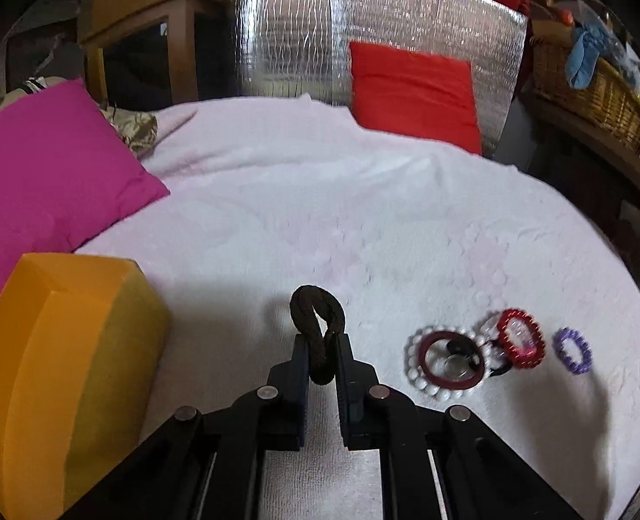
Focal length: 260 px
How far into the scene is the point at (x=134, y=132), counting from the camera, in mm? 329 mm.
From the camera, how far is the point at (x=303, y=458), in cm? 11.9 cm.
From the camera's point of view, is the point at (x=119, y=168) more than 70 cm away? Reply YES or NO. NO.
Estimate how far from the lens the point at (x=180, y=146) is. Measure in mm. 402 mm.
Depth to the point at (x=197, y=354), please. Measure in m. 0.162 m.
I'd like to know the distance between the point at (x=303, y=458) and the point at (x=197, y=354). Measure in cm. 10.0 cm.
